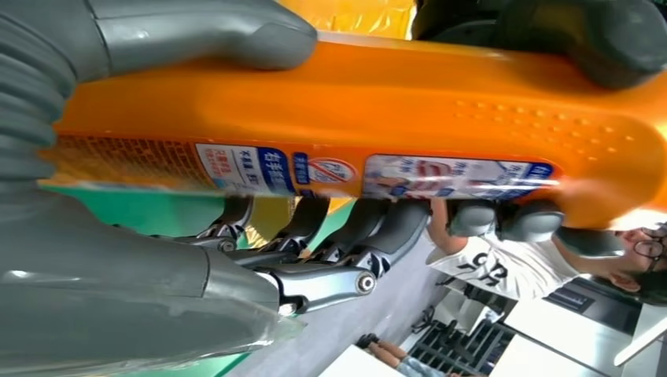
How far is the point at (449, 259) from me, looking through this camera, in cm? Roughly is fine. Approx. 90 centimeters.
